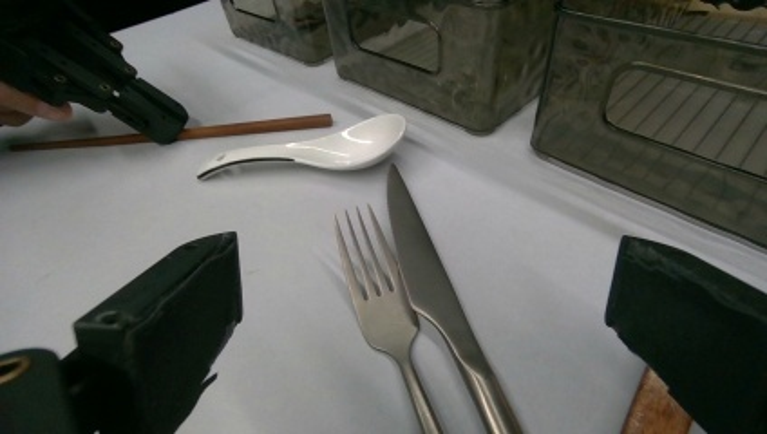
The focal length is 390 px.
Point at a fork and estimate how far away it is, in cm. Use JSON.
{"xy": [388, 319], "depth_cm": 16.0}
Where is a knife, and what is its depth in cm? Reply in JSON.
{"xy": [435, 302], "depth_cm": 16.1}
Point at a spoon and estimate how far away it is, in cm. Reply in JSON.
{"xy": [350, 149], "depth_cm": 22.8}
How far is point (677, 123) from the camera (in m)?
0.223
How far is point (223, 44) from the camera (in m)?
0.406
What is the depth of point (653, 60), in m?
0.155
